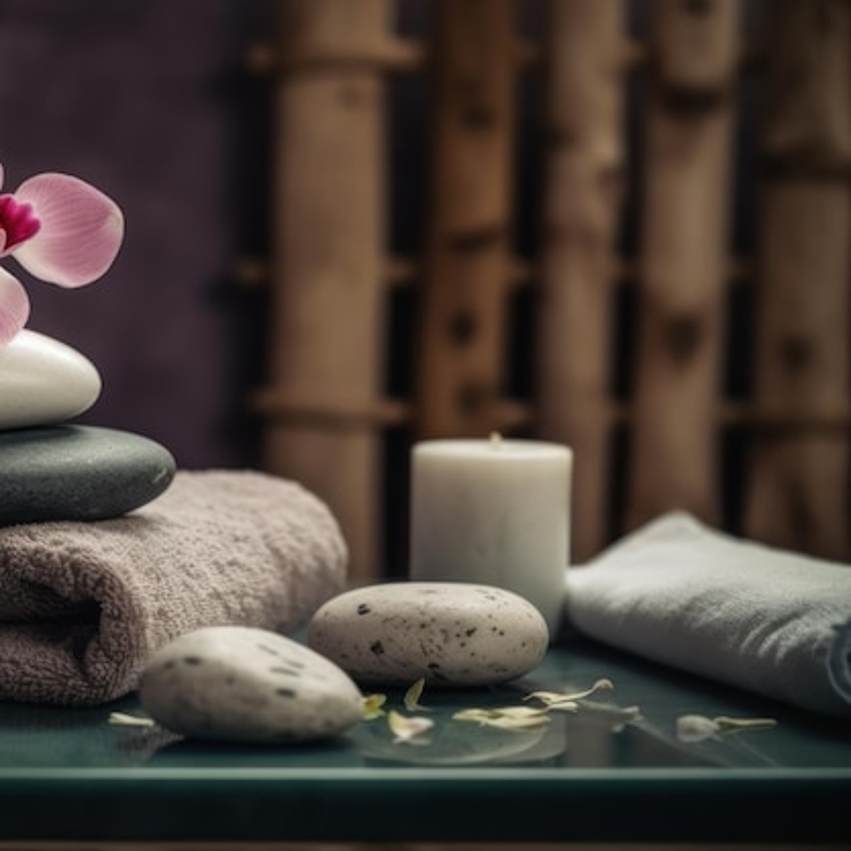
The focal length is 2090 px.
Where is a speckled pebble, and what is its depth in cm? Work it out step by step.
Pixel: (431, 633)
Endpoints: (311, 631), (547, 637)
Apparent size = √((547 − 311)² + (637 − 631)²) = 236 px
True size ≈ 7.3 cm
Distance = focal length × true size ÷ apparent size = 2090 × 7.3 ÷ 236 = 64.6 cm
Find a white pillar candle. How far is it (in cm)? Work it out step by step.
Pixel: (494, 517)
Endpoints: (415, 445), (566, 582)
Apparent size = √((566 − 415)² + (582 − 445)²) = 204 px
True size ≈ 7.1 cm
Distance = focal length × true size ÷ apparent size = 2090 × 7.1 ÷ 204 = 72.7 cm
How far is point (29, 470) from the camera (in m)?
0.65
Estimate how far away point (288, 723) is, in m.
0.57
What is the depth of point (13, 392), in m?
0.67
